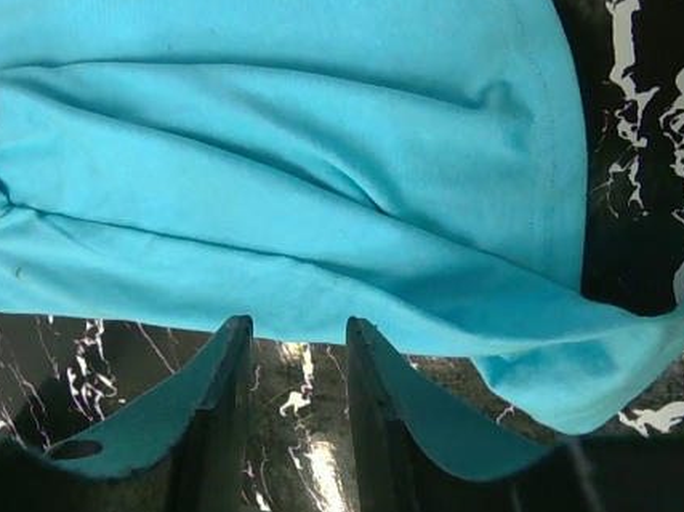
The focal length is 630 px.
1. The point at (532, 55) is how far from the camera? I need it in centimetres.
approximately 20.7 centimetres
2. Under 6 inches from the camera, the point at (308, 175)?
no
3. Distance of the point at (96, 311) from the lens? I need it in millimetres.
approximately 349 millimetres
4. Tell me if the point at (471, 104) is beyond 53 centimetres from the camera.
no
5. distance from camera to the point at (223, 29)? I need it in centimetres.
approximately 25.5 centimetres
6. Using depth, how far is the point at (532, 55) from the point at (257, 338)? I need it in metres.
approximately 0.184 metres
